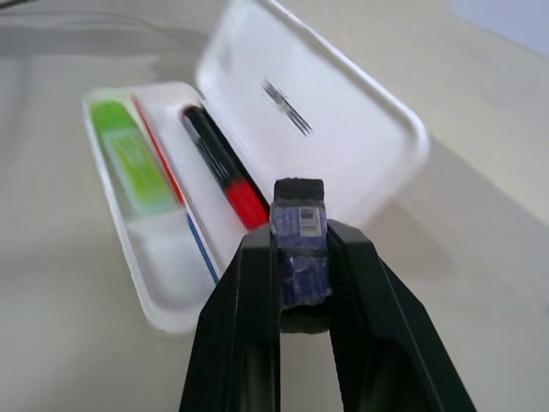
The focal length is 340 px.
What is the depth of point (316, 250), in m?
0.082
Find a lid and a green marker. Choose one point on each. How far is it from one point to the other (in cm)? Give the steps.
Lid: at (300, 113), depth ≈ 21.9 cm
Green marker: at (149, 195), depth ≈ 21.4 cm
Difference in the image plane ≈ 10.9 cm
Depth difference = 21.9 - 21.4 = 0.5 cm
Distance = √(difference in the image plane² + depth difference²) = √(10.9² + 0.5²) = 10.9 cm
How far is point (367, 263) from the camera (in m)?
0.070
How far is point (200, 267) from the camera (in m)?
0.199
